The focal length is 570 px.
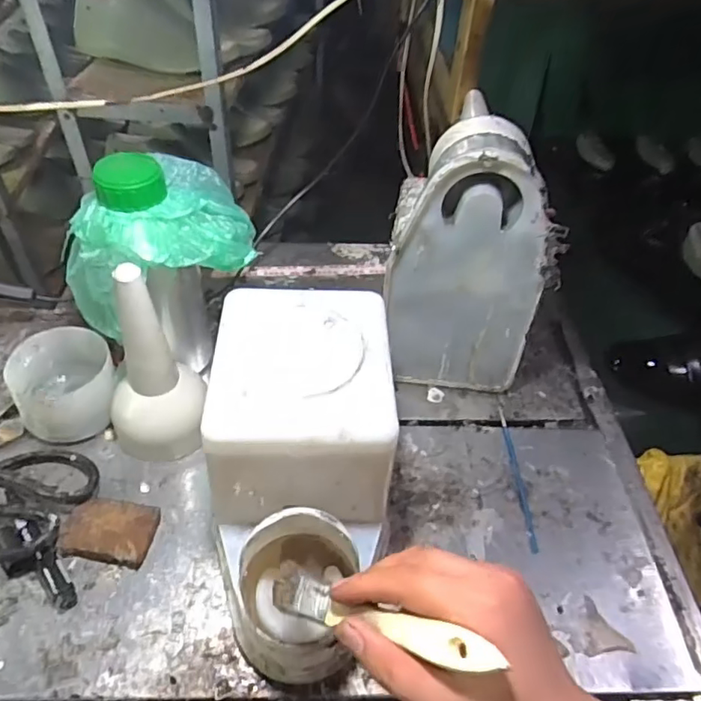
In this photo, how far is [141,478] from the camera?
0.512 metres

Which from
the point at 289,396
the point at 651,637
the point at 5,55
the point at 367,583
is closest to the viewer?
the point at 367,583

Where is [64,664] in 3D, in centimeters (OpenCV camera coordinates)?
(-20.5, 22.5, 40.8)

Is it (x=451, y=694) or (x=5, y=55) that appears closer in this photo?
(x=451, y=694)

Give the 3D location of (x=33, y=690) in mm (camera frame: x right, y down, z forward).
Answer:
(-220, 236, 396)

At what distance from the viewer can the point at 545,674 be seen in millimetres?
282

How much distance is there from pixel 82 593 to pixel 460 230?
0.420 meters

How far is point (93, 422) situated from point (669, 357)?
0.639m

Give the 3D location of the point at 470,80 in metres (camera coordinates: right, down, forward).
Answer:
(0.215, -0.482, 1.016)

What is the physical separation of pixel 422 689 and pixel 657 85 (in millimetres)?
1025

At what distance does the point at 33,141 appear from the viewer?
3.700 feet

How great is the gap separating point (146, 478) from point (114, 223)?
0.735ft

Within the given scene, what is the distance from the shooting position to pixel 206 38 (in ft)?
2.313

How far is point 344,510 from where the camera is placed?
419 mm

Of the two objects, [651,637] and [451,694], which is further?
[651,637]

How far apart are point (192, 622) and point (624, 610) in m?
0.342

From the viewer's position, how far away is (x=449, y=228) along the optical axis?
48.7 cm

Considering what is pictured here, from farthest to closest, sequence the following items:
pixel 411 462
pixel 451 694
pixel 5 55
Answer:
1. pixel 5 55
2. pixel 411 462
3. pixel 451 694

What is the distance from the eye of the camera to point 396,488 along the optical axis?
0.520 m

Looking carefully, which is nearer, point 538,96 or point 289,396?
point 289,396

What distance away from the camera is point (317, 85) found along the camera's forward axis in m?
1.877

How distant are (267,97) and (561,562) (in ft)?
3.613

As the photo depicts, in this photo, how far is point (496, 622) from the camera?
27.1 centimetres
